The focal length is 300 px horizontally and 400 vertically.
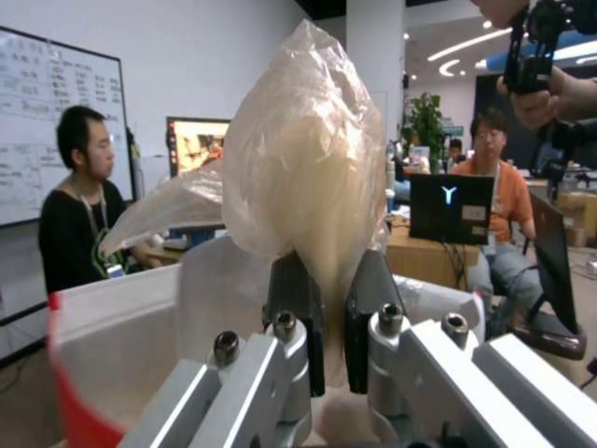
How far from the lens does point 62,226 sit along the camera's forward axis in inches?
55.72

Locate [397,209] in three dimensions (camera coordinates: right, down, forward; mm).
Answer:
(633, -102, 1923)

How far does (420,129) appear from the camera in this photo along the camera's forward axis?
14.221 feet

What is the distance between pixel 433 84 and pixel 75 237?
5766mm

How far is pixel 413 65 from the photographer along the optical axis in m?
5.51

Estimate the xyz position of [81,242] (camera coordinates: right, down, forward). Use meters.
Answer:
(-1.053, 0.041, 1.466)

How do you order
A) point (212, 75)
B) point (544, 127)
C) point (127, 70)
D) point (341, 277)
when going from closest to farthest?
point (341, 277) → point (544, 127) → point (127, 70) → point (212, 75)

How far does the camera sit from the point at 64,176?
6.937 feet

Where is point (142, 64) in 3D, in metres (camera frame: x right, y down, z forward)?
(-1.399, -1.126, 2.698)

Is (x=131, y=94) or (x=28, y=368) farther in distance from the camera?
(x=131, y=94)

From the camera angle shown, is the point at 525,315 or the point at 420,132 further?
the point at 420,132

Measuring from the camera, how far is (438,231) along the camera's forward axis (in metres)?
1.40

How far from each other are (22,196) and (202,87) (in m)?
1.94

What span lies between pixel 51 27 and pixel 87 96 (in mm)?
375

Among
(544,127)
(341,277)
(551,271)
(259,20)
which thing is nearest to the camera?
(341,277)

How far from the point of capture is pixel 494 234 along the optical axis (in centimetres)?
187.6

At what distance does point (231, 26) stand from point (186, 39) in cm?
84.2

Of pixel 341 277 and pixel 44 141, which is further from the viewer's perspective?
pixel 44 141

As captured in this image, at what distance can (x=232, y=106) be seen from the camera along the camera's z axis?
3.86 m

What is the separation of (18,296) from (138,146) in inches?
47.70

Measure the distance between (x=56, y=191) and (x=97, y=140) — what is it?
0.886 ft

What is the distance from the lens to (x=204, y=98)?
3.43 meters

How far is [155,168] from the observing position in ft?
9.04
